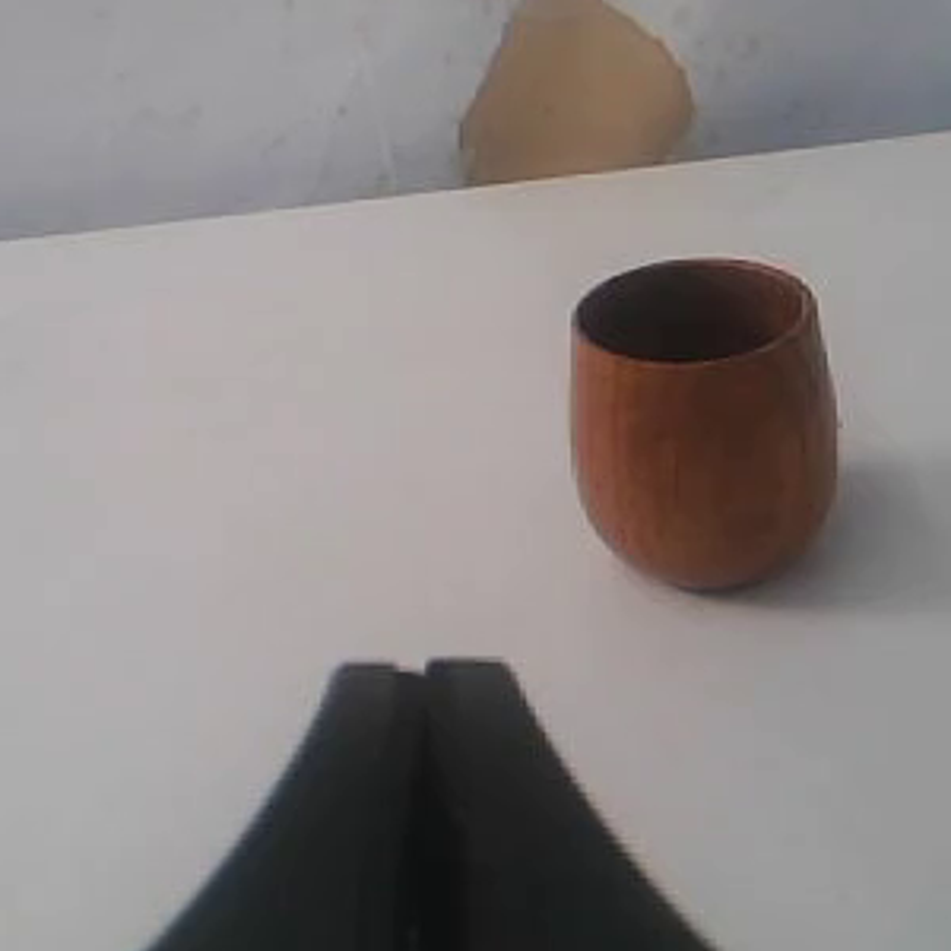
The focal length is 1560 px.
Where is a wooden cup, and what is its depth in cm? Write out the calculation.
Pixel: (698, 378)
Edges: (703, 261), (703, 588)
Span in the image = 588 − 261 = 327 px
Actual span ≈ 9.3 cm
Distance from the camera = focal length × actual span ÷ span in the image = 1560 × 9.3 ÷ 327 = 44.4 cm
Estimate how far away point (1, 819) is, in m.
0.395
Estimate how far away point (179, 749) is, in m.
0.410
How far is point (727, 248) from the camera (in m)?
0.643
